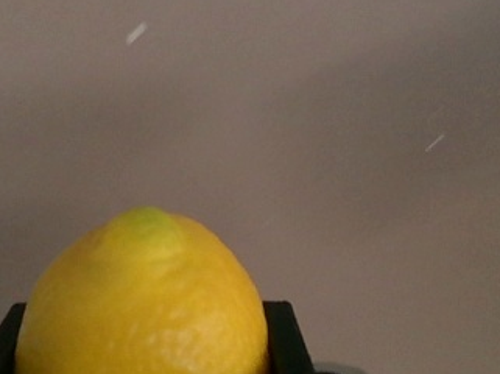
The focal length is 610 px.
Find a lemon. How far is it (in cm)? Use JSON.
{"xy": [144, 371], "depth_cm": 11.9}
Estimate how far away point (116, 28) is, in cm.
29.2
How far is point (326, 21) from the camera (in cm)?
29.6
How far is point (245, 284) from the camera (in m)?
0.144
